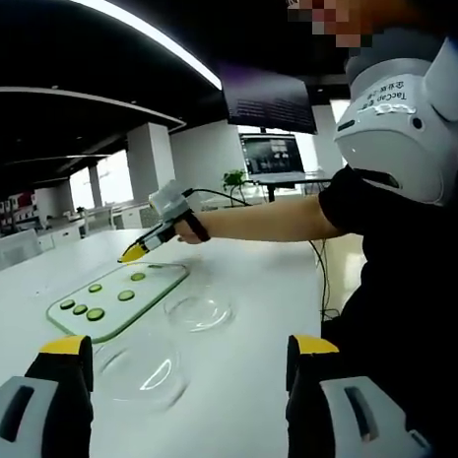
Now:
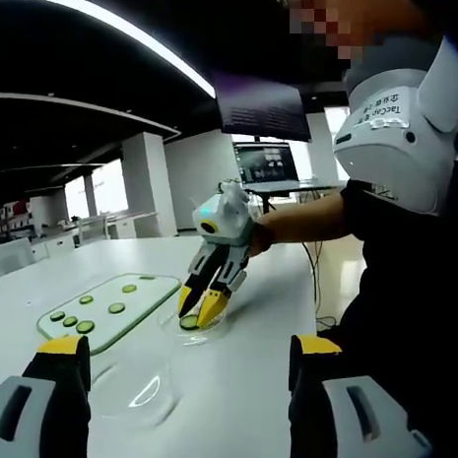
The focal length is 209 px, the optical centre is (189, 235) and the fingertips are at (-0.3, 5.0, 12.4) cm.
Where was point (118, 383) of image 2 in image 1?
[129, 367]
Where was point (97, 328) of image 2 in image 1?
[107, 315]
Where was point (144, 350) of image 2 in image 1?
[153, 335]
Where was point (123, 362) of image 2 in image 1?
[133, 348]
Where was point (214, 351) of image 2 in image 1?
[219, 337]
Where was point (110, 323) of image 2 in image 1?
[120, 310]
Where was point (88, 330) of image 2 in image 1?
[98, 317]
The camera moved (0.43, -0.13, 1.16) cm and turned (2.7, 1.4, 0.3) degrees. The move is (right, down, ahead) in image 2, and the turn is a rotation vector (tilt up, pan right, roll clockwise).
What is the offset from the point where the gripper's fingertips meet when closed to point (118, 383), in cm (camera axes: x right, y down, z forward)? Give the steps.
Same point in image 1: (129, 367)
Lens distortion: too large to triangulate
Depth ~ 18.0 cm
Right of the camera ~ -7.9 cm
Down from the camera ~ 16.5 cm
From the fingertips = (right, down, depth) - fingertips = (-7.9, 16.5, 18.0) - (-0.3, 5.0, 12.4) = (-7.6, 11.5, 5.6) cm
Would closing now pinch that exact spot? no
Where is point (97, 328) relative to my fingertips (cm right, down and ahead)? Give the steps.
Same point in image 1: (107, 315)
Lens distortion: too large to triangulate
Depth ~ 28.5 cm
Right of the camera ~ -14.6 cm
Down from the camera ~ 14.7 cm
From the fingertips = (right, down, depth) - fingertips = (-14.6, 14.7, 28.5) - (-0.3, 5.0, 12.4) = (-14.3, 9.7, 16.1) cm
Would closing now pinch that exact spot? no
